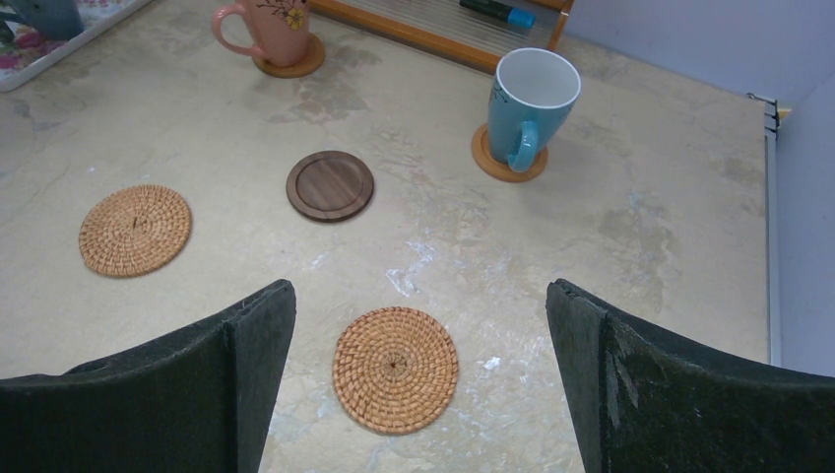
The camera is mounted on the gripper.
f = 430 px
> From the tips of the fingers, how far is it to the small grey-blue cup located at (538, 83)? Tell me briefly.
It's 0.359 m.
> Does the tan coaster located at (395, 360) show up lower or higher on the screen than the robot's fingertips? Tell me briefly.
In the image, the tan coaster located at (395, 360) appears lower than the robot's fingertips.
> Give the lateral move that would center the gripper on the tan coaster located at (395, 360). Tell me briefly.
Estimate: 0.024 m to the left.
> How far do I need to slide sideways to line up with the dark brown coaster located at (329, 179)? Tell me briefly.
For the dark brown coaster located at (329, 179): 0.099 m to the left.
